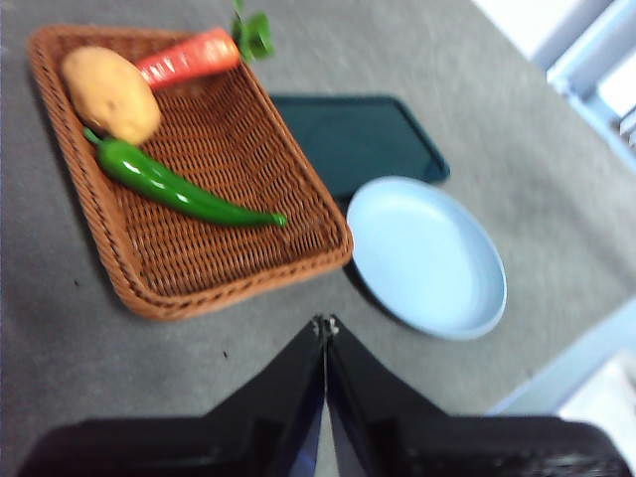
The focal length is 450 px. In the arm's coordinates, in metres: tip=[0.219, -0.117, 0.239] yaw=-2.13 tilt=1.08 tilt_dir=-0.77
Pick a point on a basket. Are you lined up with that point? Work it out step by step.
Basket: pixel (200, 269)
Where the gripper would land, going straight down: below the image
Error right in the image ≈ -0.029 m
Error up in the image ≈ 0.152 m
Image right, in the arm's axes = (cos(yaw), sin(yaw)) = (cos(-2.13), sin(-2.13)) = (-0.531, -0.848)
Image up, in the arm's axes = (-sin(yaw), cos(yaw)) = (0.848, -0.531)
Move = error right × image right + error up × image up = -0.029 × (-0.531, -0.848) + 0.152 × (0.848, -0.531) = (0.144, -0.056) m
Target = tip + move = (0.219, -0.117) + (0.144, -0.056) = (0.363, -0.173) m
Distance to move = √(0.144² + (-0.056)²) = 0.155 m
Lined up (within 0.02 m)? 0.155 ≥ 0.02, so no
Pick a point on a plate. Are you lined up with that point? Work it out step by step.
Plate: pixel (427, 258)
Where the gripper would land, going straight down: below the image
Error right in the image ≈ 0.208 m
Error up in the image ≈ 0.233 m
Image right, in the arm's axes = (cos(yaw), sin(yaw)) = (cos(-2.13), sin(-2.13)) = (-0.531, -0.848)
Image up, in the arm's axes = (-sin(yaw), cos(yaw)) = (0.848, -0.531)
Move = error right × image right + error up × image up = 0.208 × (-0.531, -0.848) + 0.233 × (0.848, -0.531) = (0.087, -0.300) m
Target = tip + move = (0.219, -0.117) + (0.087, -0.300) = (0.306, -0.417) m
Distance to move = √(0.087² + (-0.300)²) = 0.312 m
Lined up (within 0.02 m)? 0.312 ≥ 0.02, so no
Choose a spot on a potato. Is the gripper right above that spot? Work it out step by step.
Potato: pixel (110, 91)
Where the gripper would land, going straight down: below the image
Error right in the image ≈ -0.127 m
Error up in the image ≈ 0.256 m
Image right, in the arm's axes = (cos(yaw), sin(yaw)) = (cos(-2.13), sin(-2.13)) = (-0.531, -0.848)
Image up, in the arm's axes = (-sin(yaw), cos(yaw)) = (0.848, -0.531)
Move = error right × image right + error up × image up = -0.127 × (-0.531, -0.848) + 0.256 × (0.848, -0.531) = (0.285, -0.028) m
Target = tip + move = (0.219, -0.117) + (0.285, -0.028) = (0.504, -0.145) m
Distance to move = √(0.285² + (-0.028)²) = 0.286 m
Lined up (within 0.02 m)? 0.286 ≥ 0.02, so no
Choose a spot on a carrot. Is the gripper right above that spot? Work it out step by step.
Carrot: pixel (190, 59)
Where the gripper would land, going straight down: below the image
Error right in the image ≈ -0.080 m
Error up in the image ≈ 0.337 m
Image right, in the arm's axes = (cos(yaw), sin(yaw)) = (cos(-2.13), sin(-2.13)) = (-0.531, -0.848)
Image up, in the arm's axes = (-sin(yaw), cos(yaw)) = (0.848, -0.531)
Move = error right × image right + error up × image up = -0.080 × (-0.531, -0.848) + 0.337 × (0.848, -0.531) = (0.328, -0.111) m
Target = tip + move = (0.219, -0.117) + (0.328, -0.111) = (0.547, -0.228) m
Distance to move = √(0.328² + (-0.111)²) = 0.346 m
Lined up (within 0.02 m)? 0.346 ≥ 0.02, so no
